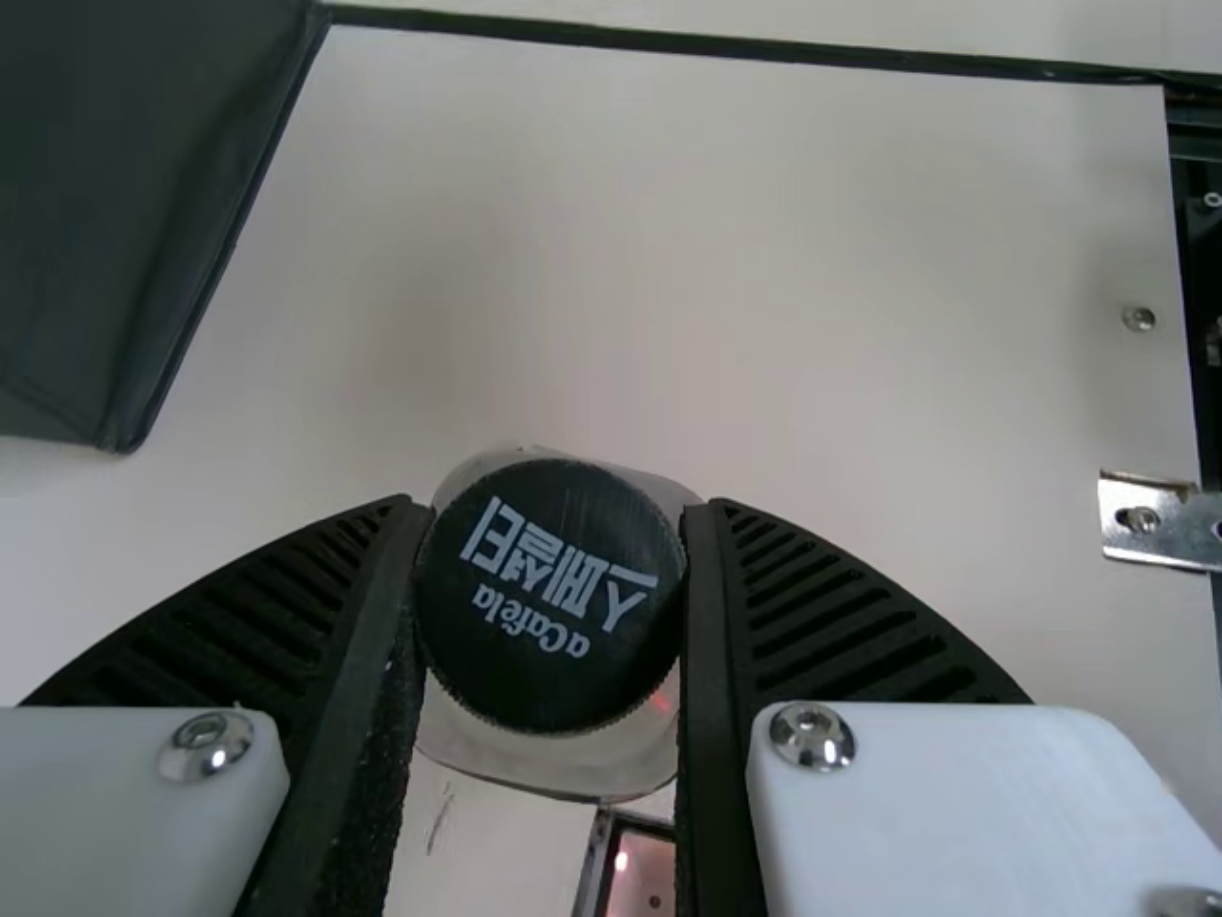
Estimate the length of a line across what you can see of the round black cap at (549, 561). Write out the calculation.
Physical size ≈ 3.8 cm
Edges: (549, 459), (549, 732)
Size in the image = 732 - 459 = 273 px
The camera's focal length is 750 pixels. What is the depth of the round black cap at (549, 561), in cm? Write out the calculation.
Depth = focal length · physical size / size in the image = 750 · 3.8 / 273 = 10.4 cm
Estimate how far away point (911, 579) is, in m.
0.294
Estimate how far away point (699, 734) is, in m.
0.077
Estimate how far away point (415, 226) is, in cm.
36.8
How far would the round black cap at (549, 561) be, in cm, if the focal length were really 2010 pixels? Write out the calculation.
Depth = focal length · physical size / size in the image = 2010 · 3.8 / 273 = 28.0 cm
